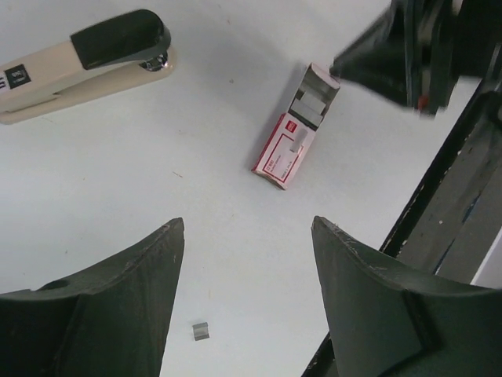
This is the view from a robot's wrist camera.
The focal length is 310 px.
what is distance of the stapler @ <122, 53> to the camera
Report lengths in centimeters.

roughly 21.5 centimeters

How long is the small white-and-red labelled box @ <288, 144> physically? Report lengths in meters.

roughly 0.123 meters

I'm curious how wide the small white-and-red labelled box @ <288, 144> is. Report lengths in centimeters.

roughly 3.9 centimeters

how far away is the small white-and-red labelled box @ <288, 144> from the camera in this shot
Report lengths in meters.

roughly 0.301 meters

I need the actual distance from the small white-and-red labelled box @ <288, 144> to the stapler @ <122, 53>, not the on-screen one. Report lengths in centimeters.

roughly 16.1 centimeters

